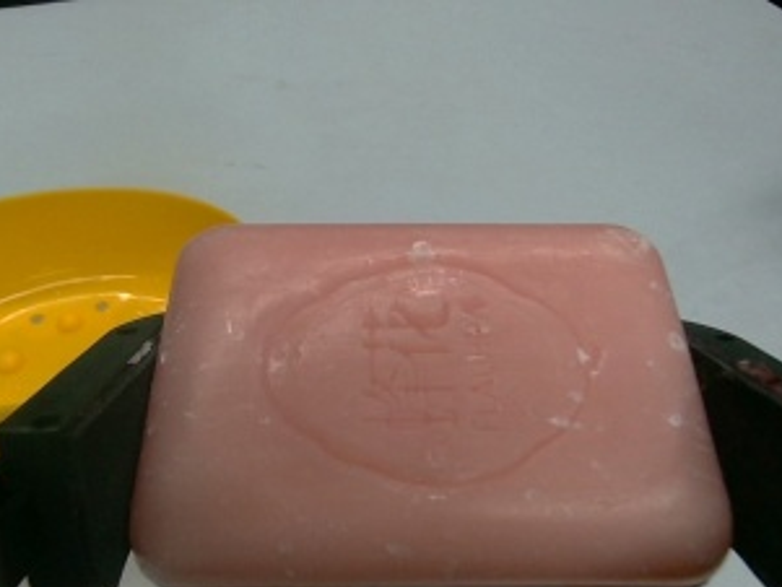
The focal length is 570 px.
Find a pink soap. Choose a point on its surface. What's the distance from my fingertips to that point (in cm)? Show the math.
Where the fingertips would meet: at (406, 349), depth ≈ 11.4 cm
Pink soap: at (429, 422), depth ≈ 6.8 cm
Forward = object depth − fingertip depth = 6.8 − 11.4 = -4.6 cm
Right of the fingertips ≈ -0.1 cm
Down from the fingertips ≈ 0.6 cm
Total distance = √(forward² + right² + down²) = √((-4.6)² + (-0.1)² + 0.6²) = 4.6 cm
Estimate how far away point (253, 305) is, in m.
0.073
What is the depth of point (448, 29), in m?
0.371
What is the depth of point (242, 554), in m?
0.062
